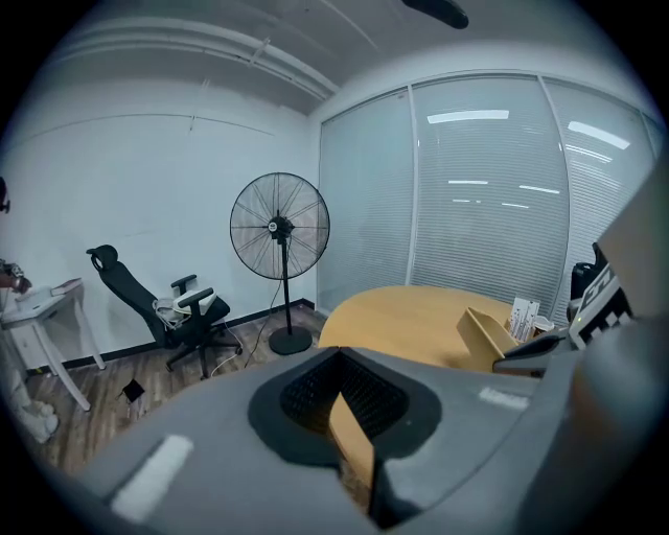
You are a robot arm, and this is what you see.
the spot at (315, 261) compared to the spot at (266, 304), nearer - the spot at (315, 261)
camera depth of the spot at (212, 300) - 1.02 meters
the spot at (305, 249) distance from lens - 1.15 meters
